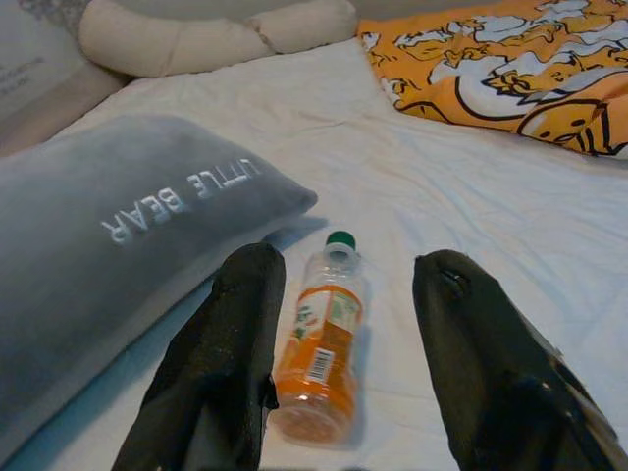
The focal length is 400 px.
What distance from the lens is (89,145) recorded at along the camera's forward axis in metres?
0.336

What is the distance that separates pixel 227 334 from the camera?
2.55 inches

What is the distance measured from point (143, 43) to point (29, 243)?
2.985 ft

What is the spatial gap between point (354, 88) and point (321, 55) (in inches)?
10.21

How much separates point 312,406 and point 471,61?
686mm

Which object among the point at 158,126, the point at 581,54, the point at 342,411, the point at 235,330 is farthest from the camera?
the point at 581,54

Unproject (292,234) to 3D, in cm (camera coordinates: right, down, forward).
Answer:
(-2.8, -0.3, 42.4)

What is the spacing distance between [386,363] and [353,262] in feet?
0.303

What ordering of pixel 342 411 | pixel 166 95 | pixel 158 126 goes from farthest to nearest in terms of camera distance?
1. pixel 166 95
2. pixel 158 126
3. pixel 342 411

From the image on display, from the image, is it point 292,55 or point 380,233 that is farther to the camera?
point 292,55

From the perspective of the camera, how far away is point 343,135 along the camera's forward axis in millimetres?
598

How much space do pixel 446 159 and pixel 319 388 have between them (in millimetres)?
354

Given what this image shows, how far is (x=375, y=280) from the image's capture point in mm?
358

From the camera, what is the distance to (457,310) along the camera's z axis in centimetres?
7.5

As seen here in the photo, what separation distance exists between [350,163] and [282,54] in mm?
628

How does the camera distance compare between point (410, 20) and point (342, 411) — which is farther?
point (410, 20)

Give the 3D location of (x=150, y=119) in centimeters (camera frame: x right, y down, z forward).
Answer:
(-16.4, -11.4, 38.5)

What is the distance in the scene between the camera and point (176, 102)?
2.811ft

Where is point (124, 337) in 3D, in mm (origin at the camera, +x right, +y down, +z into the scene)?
(-155, 80, 316)

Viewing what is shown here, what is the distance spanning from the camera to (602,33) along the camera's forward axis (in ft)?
2.290

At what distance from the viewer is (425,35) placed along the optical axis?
2.884 feet

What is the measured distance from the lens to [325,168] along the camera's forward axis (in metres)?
0.533

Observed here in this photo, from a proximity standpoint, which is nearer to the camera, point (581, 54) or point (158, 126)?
point (158, 126)
